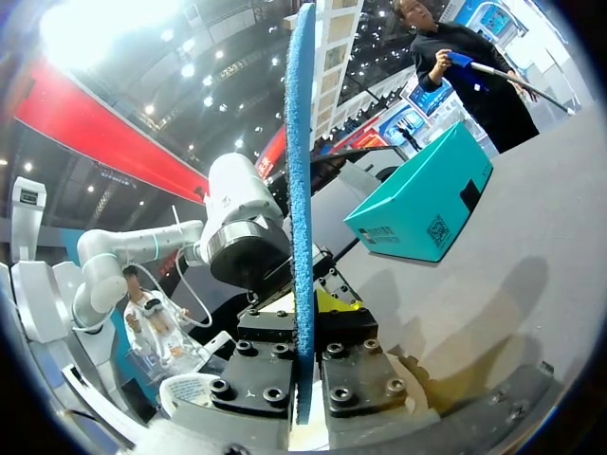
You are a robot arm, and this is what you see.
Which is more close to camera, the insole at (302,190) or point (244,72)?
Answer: the insole at (302,190)
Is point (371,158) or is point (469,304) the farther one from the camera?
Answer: point (371,158)
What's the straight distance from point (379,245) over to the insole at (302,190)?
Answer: ~18.6 inches
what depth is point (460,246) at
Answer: ~10.2 inches
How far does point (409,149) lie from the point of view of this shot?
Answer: ~257.6 inches
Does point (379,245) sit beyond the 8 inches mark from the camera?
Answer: yes
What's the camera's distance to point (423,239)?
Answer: ~11.4 inches
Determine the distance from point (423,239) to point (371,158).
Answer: ~105.3 inches
